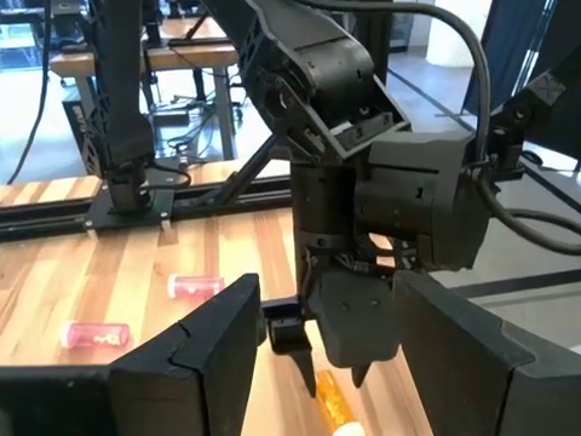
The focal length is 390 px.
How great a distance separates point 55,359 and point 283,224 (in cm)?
32.7

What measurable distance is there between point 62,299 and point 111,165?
7.24 inches

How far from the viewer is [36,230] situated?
573mm

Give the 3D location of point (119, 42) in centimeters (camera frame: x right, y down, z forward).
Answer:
(-18.2, -18.6, 41.5)

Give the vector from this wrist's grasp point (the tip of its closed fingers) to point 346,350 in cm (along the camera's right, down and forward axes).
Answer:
(2.5, 6.3, 13.4)

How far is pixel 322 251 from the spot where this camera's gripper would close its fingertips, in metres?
0.167

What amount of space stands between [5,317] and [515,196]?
2402 mm

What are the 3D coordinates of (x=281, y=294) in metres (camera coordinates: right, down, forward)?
(-0.011, 0.091, 0.466)

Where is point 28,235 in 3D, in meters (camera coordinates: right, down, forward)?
(-0.386, 0.026, 0.572)

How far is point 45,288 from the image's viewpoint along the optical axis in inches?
19.13

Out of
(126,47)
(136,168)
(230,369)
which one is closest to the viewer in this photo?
(230,369)

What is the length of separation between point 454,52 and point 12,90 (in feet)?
15.048

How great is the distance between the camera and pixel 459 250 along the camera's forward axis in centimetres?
22.8

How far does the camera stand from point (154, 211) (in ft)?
1.920

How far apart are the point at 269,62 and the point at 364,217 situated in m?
0.112

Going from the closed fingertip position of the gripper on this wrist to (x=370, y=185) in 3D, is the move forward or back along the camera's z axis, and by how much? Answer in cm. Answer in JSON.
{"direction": "forward", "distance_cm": 12.9}

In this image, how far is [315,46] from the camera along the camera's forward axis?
24.4 centimetres

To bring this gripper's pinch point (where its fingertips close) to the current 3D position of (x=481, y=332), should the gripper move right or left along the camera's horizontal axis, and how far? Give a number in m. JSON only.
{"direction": "right", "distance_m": 0.024}

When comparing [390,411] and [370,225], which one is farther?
[390,411]

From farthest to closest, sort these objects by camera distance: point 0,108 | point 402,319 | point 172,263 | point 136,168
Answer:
point 0,108
point 136,168
point 172,263
point 402,319

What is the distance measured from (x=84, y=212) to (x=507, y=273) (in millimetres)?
1697

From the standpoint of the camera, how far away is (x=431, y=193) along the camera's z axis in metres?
0.214

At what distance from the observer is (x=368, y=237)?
10.80 inches

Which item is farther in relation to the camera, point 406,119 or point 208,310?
point 406,119

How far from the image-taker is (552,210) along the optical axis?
2100mm

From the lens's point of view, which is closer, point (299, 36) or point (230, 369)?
point (230, 369)

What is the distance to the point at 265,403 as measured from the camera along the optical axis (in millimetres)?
353
